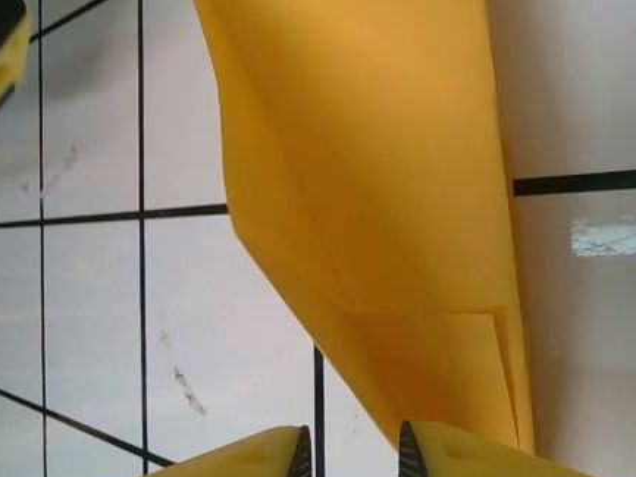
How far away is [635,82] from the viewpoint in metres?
0.12

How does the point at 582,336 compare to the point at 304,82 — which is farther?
the point at 304,82

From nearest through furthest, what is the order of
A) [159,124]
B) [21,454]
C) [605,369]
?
[605,369], [159,124], [21,454]

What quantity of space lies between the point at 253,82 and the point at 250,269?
0.203 ft

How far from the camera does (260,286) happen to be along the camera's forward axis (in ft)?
0.64

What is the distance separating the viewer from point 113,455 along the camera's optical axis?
264 mm

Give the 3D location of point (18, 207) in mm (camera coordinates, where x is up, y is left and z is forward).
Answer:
(17, 170, 335)

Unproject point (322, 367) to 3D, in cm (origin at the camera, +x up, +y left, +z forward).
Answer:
(-3.9, -0.1, 17.7)

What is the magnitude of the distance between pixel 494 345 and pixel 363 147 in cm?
6.2

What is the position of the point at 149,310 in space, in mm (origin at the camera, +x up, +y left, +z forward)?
(-30, 70, 242)

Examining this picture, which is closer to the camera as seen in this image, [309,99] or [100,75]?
[309,99]

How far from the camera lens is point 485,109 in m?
0.14

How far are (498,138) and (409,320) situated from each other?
5.2cm

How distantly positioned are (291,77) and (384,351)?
3.23 inches

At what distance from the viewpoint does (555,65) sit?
0.13 metres

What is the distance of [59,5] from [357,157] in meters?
0.22

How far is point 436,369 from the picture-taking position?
14.7cm

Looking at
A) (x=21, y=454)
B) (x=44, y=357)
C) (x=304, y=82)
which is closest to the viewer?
(x=304, y=82)

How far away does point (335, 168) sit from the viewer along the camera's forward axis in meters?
0.16

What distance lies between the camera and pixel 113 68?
0.855ft

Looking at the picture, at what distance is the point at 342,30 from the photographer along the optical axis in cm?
15.4

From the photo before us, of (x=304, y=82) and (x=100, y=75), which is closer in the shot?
(x=304, y=82)

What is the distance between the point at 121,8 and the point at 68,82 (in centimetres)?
5.7
